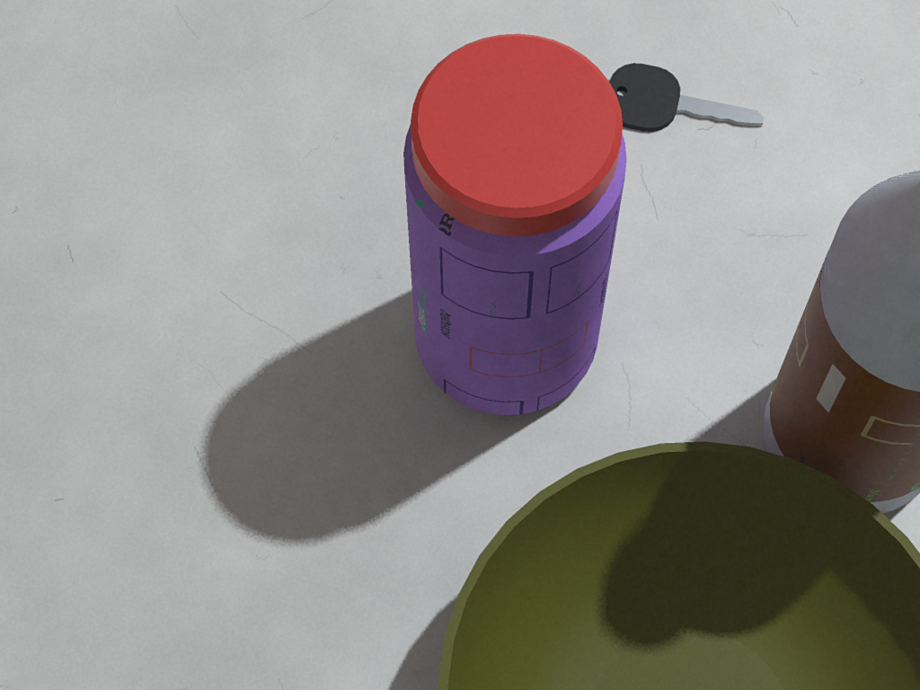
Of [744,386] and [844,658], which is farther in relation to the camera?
[744,386]

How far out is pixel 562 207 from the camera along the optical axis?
1.608ft

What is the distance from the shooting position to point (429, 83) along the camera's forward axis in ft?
1.653

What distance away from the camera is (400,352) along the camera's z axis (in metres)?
0.631

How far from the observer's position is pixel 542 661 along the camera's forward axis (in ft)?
1.895

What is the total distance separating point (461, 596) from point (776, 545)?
0.352ft

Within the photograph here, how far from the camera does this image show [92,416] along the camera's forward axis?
62.2 centimetres

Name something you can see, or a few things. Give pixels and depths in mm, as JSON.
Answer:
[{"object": "key", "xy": [664, 101], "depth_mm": 668}]

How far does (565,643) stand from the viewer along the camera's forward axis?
0.582 metres

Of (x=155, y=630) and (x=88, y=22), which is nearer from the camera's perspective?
(x=155, y=630)

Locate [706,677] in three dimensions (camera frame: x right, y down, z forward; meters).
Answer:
(0.079, 0.106, 0.582)

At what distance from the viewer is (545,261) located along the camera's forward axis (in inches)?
20.11

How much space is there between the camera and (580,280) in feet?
1.756

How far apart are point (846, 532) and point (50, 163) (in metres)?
0.310

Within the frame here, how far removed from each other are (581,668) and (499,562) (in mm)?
51

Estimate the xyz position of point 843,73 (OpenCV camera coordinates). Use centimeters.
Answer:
(14.2, -10.1, 67.6)

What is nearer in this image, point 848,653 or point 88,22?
point 848,653

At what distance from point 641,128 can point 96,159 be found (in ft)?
0.650
